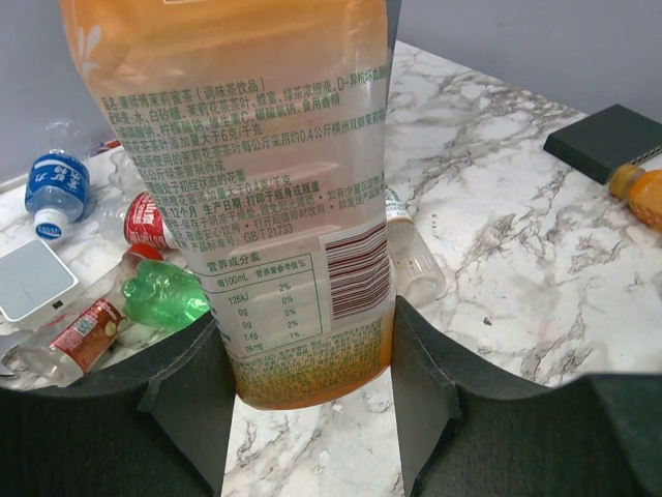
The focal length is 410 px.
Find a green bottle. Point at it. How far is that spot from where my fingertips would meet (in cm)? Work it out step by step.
Where the fingertips would meet: pixel (316, 305), depth ≈ 14.9 cm
Green bottle: pixel (167, 299), depth ≈ 35.9 cm
Ahead = object depth − fingertip depth = 35.9 − 14.9 = 21.0 cm
Right of the fingertips ≈ -14.2 cm
Down from the fingertips ≈ 2.2 cm
Straight-line distance = √(ahead² + right² + down²) = √(21.0² + (-14.2)² + 2.2²) = 25.4 cm
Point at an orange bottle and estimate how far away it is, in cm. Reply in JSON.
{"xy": [635, 185], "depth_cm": 48.3}
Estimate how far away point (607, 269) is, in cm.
44.3
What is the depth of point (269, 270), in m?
0.097
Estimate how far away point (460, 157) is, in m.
0.582
